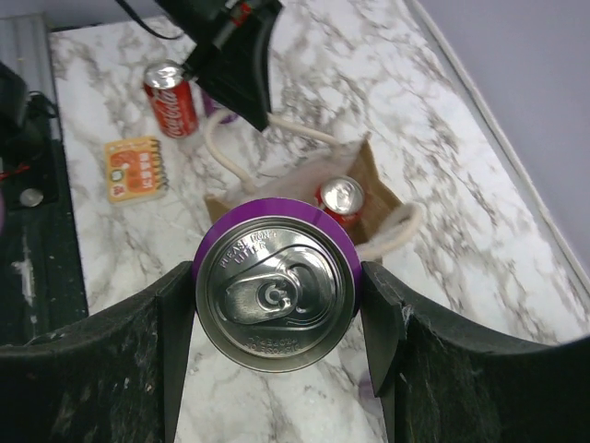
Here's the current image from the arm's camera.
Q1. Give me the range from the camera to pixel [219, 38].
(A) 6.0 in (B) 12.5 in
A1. (B)

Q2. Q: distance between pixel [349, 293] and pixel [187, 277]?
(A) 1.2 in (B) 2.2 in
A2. (B)

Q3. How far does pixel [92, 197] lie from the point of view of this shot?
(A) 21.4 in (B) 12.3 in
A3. (A)

